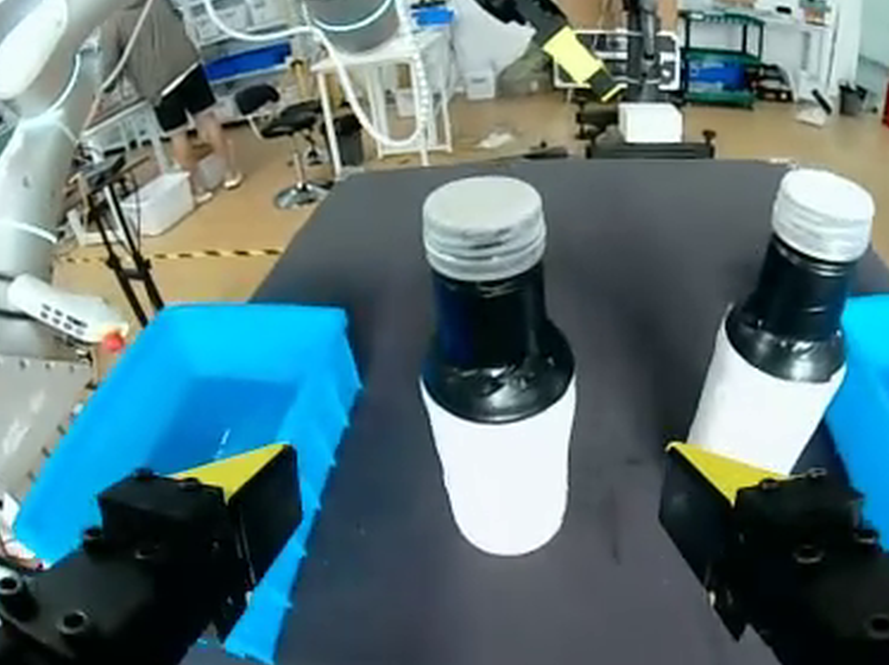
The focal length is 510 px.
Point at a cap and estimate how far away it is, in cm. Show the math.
Location: (486, 222)
Edges: (424, 229), (545, 229)
Size in pixels = 545 − 424 = 121 px
Actual size ≈ 3.8 cm
Distance from the camera = focal length × actual size ÷ size in pixels = 510 × 3.8 ÷ 121 = 16.0 cm
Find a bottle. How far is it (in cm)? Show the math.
Location: (495, 381)
Edges: (424, 366), (574, 366)
Size in pixels = 574 − 424 = 150 px
Actual size ≈ 5.7 cm
Distance from the camera = focal length × actual size ÷ size in pixels = 510 × 5.7 ÷ 150 = 19.4 cm
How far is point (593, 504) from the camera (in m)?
0.271
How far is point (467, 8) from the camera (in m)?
3.768
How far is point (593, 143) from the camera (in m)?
2.483
